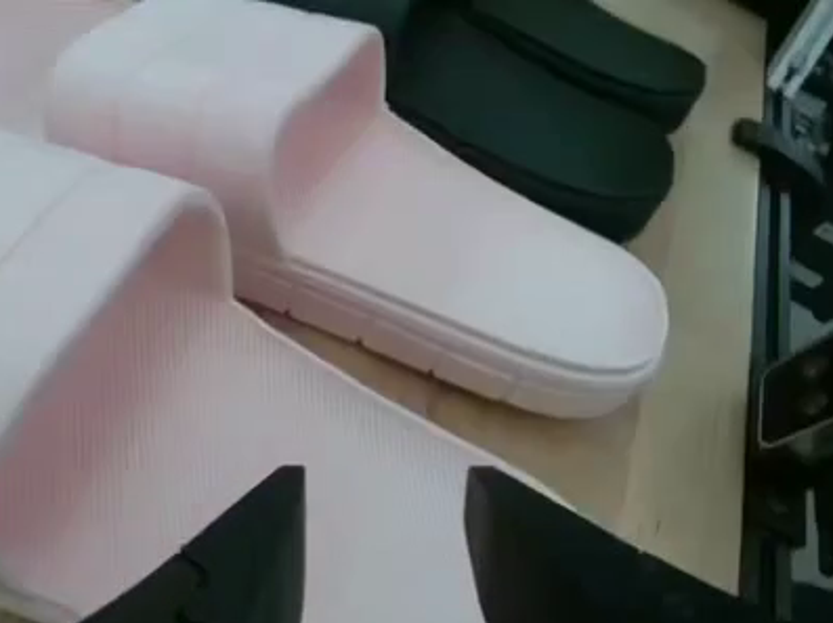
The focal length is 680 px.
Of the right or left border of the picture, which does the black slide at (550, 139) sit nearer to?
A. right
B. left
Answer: A.
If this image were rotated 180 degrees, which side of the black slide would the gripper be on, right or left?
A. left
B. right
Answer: B.
